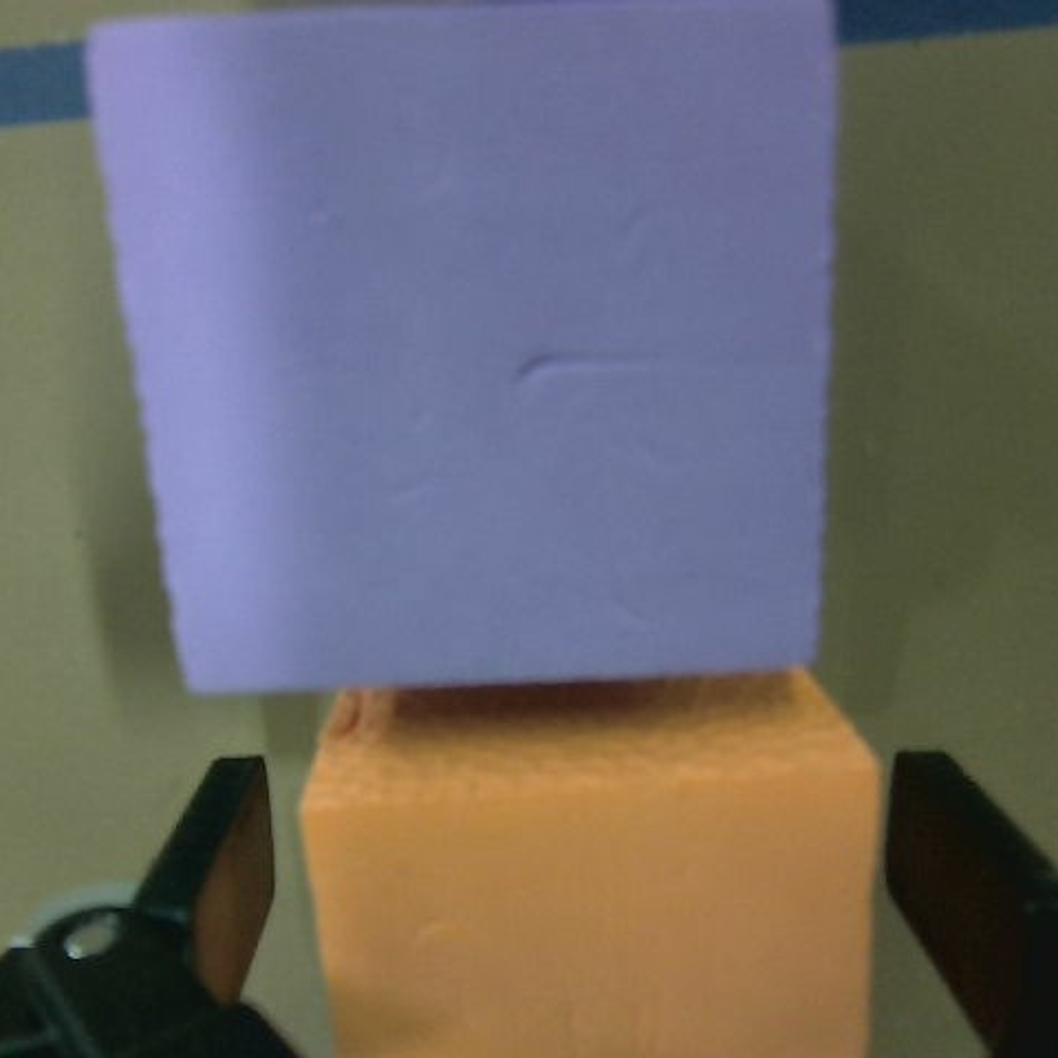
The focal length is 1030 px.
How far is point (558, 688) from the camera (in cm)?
12.4
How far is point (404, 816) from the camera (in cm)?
10.6
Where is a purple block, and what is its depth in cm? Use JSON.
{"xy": [474, 274], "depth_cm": 8.7}
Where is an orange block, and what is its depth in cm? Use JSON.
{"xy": [583, 869], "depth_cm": 10.8}
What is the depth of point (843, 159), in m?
0.144
